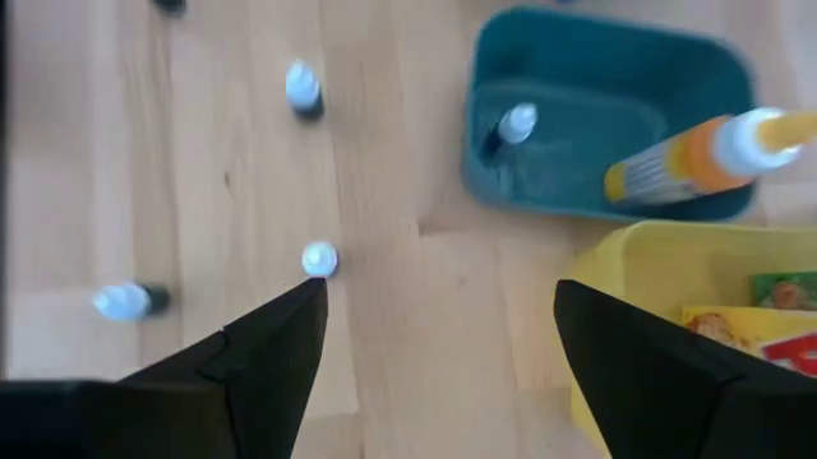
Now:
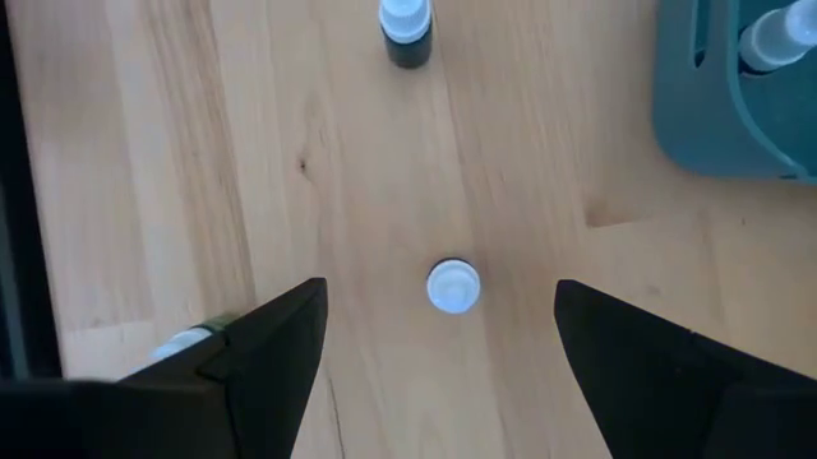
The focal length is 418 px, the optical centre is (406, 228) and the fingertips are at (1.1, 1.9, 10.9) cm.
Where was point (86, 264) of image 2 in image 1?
[41, 243]
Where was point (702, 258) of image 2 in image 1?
[492, 260]
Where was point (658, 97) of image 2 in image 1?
[461, 156]
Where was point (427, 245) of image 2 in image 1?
[310, 241]
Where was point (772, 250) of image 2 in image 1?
[534, 258]
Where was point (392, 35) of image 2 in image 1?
[293, 102]
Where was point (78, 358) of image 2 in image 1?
[22, 317]
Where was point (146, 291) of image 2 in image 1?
[91, 265]
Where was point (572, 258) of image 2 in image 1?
[408, 254]
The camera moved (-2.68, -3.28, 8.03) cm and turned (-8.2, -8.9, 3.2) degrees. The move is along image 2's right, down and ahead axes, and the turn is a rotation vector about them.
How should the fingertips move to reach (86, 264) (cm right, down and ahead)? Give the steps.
Same point in image 1: (41, 243)
Lens distortion: small
Corrected for the turn = (41, 243) rotated by (8.2, 8.9, -3.2) degrees = (142, 201)
Parallax in y = 201 − 264 = -63 px
Pixels from centre = 201 − 228 = -27 px
Depth = (focal length × move down − pixels from centre × move ahead) ÷ parallax = (418 × (-3.28) − (-27) × 8.03) ÷ (-63) = (-1371.04 − (-216.81)) ÷ (-63) = -1154.23 ÷ (-63) = 18.3 cm
Right of the camera ≈ -14.2 cm
Down from the camera ≈ 1.6 cm
Offset = (right, down, depth) − fingertips = (-14.2, 1.6, 18.3) − (1.1, 1.9, 10.9) = (-15.3, -0.3, 7.4) cm
If I closed now, would that point be between the fingertips? no
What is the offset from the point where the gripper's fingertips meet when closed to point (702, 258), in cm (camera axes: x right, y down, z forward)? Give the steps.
Same point in image 1: (492, 260)
Lens distortion: small
Corrected for the turn = (492, 260) rotated by (8.2, 8.9, -3.2) degrees = (563, 193)
Parallax in x = 563 − 702 = -139 px
Pixels from centre = 563 − 406 = 157 px
Depth = (focal length × move right − pixels from centre × move ahead) ÷ parallax = (418 × (-2.68) − 157 × 8.03) ÷ (-139) = (-1120.24 − 1260.71) ÷ (-139) = -2380.95 ÷ (-139) = 17.1 cm
Right of the camera ≈ 12.3 cm
Down from the camera ≈ 1.2 cm
Offset = (right, down, depth) − fingertips = (12.3, 1.2, 17.1) − (1.1, 1.9, 10.9) = (11.2, -0.7, 6.2) cm
If I closed now, would that point be between the fingertips? no
